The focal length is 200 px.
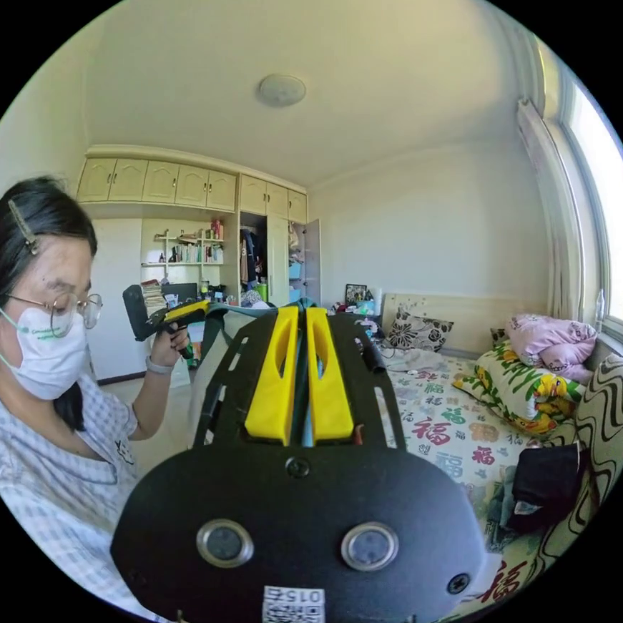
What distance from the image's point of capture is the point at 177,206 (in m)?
1.696

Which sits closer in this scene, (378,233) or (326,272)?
(378,233)

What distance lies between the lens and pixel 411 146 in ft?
5.365

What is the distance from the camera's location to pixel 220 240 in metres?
2.377

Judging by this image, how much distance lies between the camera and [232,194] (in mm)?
2116

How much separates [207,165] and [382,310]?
2.613 metres

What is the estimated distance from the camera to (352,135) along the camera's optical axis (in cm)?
158.6

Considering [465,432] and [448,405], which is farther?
[448,405]

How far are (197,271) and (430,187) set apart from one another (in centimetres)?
291.0

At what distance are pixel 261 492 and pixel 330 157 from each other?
276.2 centimetres

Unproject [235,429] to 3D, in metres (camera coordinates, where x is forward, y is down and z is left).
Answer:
(0.057, 0.039, 0.025)

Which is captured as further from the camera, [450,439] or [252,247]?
[252,247]

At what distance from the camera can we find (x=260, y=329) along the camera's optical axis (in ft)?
0.320

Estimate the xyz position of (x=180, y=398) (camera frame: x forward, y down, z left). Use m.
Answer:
(1.685, 0.884, 1.332)

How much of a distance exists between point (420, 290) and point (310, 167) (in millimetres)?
2037

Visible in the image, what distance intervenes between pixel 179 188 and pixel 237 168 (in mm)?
756

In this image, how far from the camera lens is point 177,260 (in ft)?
6.710

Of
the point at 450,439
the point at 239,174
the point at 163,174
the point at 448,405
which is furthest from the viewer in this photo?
the point at 239,174

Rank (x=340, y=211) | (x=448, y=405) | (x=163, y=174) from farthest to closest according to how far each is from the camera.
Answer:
(x=340, y=211), (x=163, y=174), (x=448, y=405)

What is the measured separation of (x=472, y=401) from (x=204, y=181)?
3.105 m

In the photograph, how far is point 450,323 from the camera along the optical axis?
1.588 m

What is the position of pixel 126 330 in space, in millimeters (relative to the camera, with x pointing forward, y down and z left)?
(1781, 217, 2207)

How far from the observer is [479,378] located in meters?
1.024
